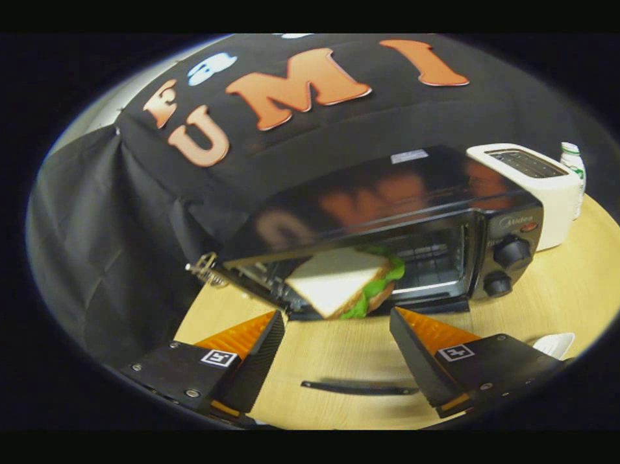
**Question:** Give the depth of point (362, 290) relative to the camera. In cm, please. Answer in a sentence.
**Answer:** Point (362, 290) has a depth from the camera of 26.3 centimetres.

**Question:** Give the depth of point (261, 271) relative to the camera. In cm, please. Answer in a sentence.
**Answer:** Point (261, 271) has a depth from the camera of 31.7 centimetres.

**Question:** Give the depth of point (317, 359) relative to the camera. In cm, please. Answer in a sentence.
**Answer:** Point (317, 359) has a depth from the camera of 27.5 centimetres.

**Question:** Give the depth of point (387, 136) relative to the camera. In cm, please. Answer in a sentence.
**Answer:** Point (387, 136) has a depth from the camera of 46.0 centimetres.

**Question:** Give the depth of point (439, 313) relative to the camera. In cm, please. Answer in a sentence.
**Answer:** Point (439, 313) has a depth from the camera of 22.1 centimetres.

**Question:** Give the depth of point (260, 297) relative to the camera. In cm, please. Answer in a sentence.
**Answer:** Point (260, 297) has a depth from the camera of 32.7 centimetres.

